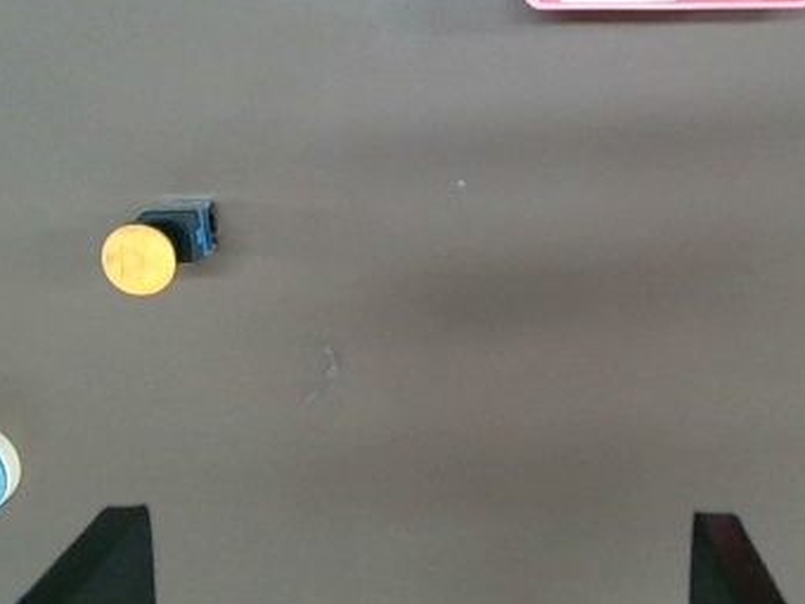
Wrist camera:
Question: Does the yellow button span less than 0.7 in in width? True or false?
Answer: false

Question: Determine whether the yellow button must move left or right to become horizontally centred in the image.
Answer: right

